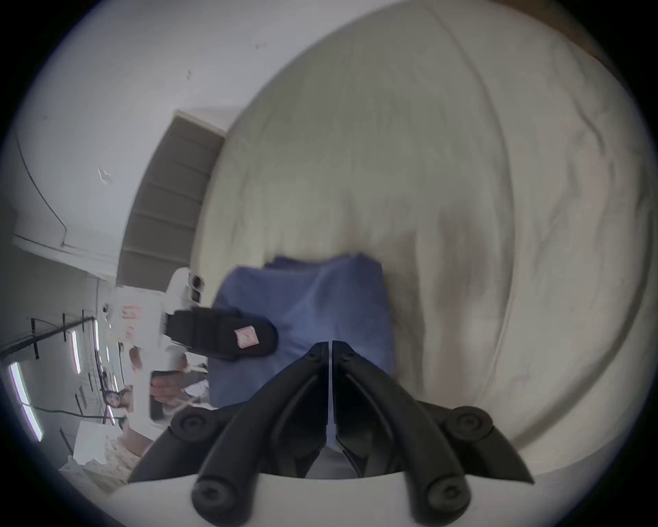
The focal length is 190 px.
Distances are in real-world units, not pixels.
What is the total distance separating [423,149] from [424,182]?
0.040m

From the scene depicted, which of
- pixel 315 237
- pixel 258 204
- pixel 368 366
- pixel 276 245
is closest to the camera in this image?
pixel 368 366

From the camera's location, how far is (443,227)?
141 millimetres

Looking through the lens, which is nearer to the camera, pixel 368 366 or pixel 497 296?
pixel 368 366

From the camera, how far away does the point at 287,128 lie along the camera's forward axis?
355 mm

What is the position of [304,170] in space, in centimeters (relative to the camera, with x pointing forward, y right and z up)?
(27.5, -3.8, 14.2)

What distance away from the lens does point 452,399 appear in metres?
0.110

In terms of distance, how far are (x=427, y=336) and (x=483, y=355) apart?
4.9 centimetres

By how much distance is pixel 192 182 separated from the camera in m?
0.769

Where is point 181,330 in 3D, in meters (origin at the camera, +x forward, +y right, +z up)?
(0.155, -0.151, -0.069)

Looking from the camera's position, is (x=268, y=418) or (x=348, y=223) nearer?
(x=268, y=418)

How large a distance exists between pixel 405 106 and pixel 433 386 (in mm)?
301

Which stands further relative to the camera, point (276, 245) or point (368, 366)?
point (276, 245)

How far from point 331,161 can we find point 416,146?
0.116 meters

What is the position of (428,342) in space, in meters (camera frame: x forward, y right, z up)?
(0.135, 0.080, -0.063)

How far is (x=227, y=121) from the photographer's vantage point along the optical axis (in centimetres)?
84.7

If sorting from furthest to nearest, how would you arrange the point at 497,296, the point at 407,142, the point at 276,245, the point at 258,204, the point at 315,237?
1. the point at 258,204
2. the point at 276,245
3. the point at 315,237
4. the point at 407,142
5. the point at 497,296

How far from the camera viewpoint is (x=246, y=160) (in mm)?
473

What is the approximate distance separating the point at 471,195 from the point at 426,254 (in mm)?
66

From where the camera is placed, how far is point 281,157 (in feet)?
1.089

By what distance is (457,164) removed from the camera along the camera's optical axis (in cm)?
13.7

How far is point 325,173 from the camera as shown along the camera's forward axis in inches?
9.57

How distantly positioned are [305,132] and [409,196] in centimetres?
25.1
